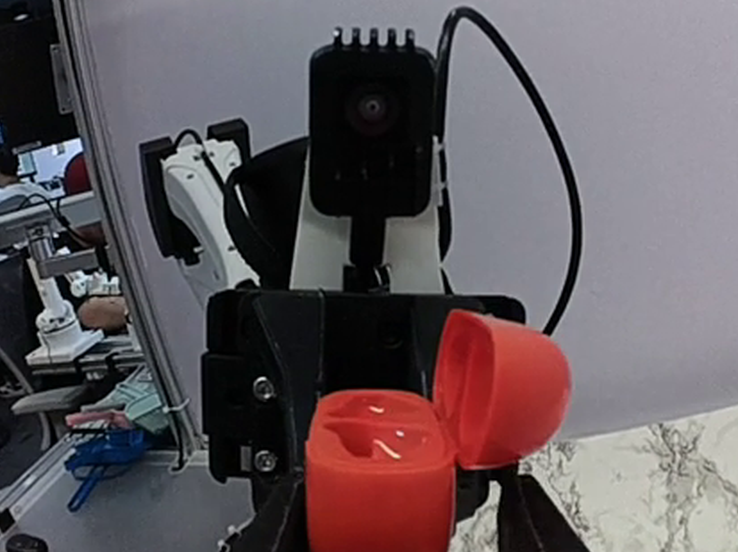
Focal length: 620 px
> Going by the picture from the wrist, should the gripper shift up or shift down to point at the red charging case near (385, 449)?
up
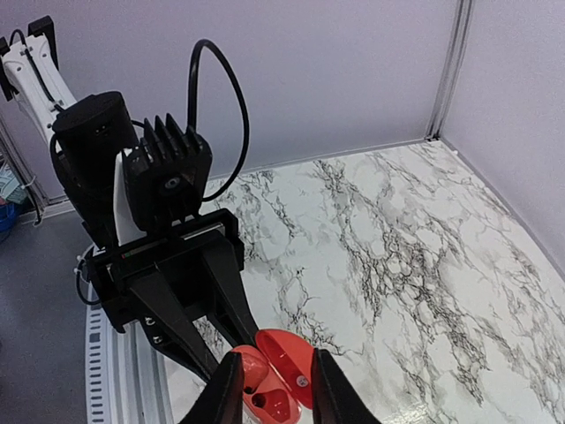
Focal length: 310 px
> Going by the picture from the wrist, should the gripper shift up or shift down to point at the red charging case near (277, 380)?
down
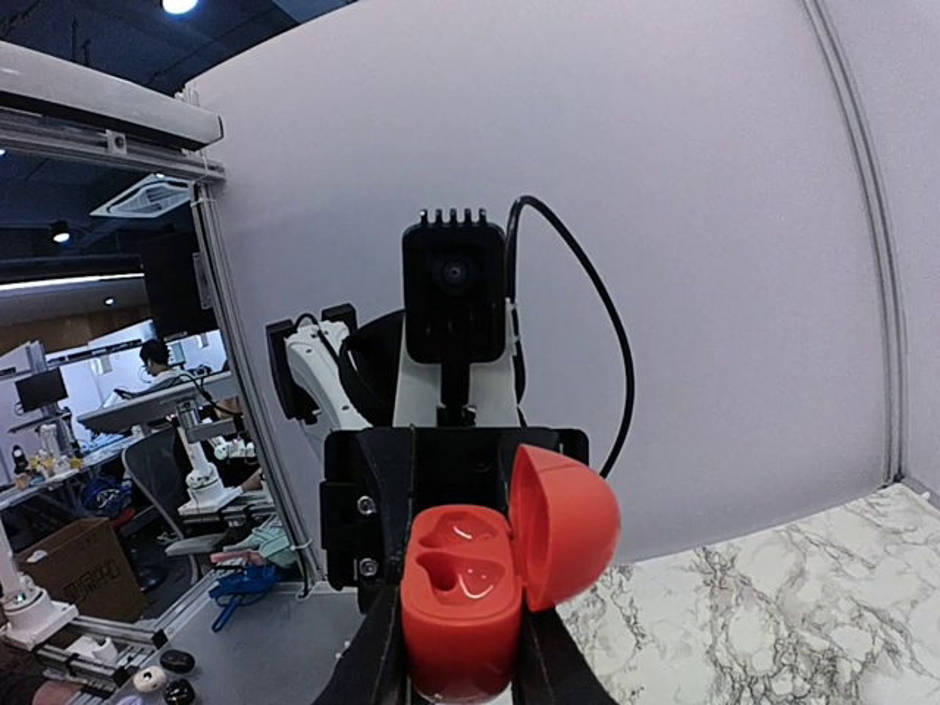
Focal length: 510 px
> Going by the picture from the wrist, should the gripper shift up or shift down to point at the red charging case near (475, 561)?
up
